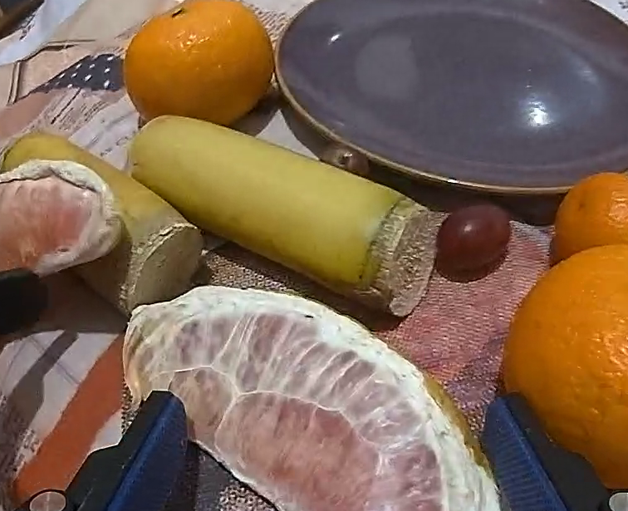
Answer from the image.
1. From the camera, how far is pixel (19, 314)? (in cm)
approx. 12.9 centimetres
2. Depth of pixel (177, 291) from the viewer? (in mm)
approx. 156 millimetres
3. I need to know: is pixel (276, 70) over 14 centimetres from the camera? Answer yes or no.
yes
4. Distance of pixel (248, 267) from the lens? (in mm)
approx. 168 millimetres
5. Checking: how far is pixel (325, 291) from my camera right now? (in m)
approx. 0.158 metres
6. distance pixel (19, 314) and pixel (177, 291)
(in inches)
approx. 2.0 inches
